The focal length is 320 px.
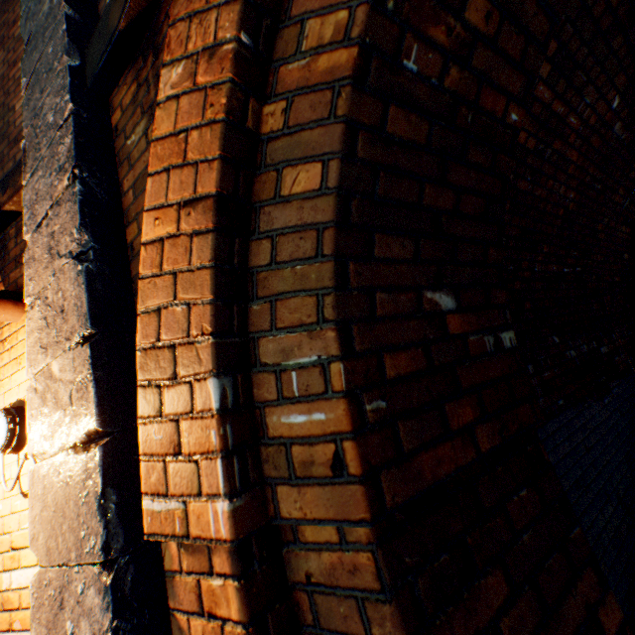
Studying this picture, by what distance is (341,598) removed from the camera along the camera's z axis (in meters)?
0.74

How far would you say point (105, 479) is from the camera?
1.07 m

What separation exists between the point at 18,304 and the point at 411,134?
2.51 m

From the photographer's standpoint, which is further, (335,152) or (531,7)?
(531,7)

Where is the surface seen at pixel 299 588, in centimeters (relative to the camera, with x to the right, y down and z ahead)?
(-5, 71, 83)

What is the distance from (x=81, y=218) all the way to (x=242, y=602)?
151 cm

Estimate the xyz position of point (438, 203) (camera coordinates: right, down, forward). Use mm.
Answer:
(379, -357, 999)

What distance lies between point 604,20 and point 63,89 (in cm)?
331

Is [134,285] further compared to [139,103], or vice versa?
[139,103]

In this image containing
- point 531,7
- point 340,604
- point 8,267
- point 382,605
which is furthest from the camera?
point 8,267

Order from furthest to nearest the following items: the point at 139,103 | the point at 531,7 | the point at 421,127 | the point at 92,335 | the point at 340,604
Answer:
the point at 139,103, the point at 92,335, the point at 531,7, the point at 421,127, the point at 340,604

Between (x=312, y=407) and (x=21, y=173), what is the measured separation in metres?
2.72

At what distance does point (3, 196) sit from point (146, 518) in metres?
2.59

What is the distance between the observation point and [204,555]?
2.71 ft

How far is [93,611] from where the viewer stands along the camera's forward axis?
3.30ft

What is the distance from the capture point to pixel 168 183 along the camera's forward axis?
3.27 ft

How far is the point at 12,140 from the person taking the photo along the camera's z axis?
102 inches

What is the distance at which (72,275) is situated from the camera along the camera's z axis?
135 centimetres

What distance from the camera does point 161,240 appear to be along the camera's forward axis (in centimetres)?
101

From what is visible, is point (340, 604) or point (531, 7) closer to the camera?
point (340, 604)

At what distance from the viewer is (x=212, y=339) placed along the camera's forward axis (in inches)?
32.9

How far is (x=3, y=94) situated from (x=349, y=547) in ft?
14.3

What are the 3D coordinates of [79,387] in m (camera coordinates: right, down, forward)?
(-0.91, 0.27, 1.21)
